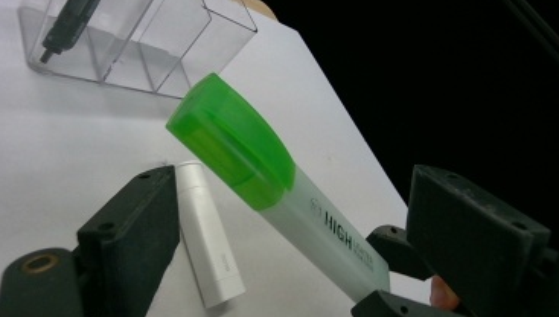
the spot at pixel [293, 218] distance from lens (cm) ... 11
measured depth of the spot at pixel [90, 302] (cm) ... 6
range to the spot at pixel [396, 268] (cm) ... 16
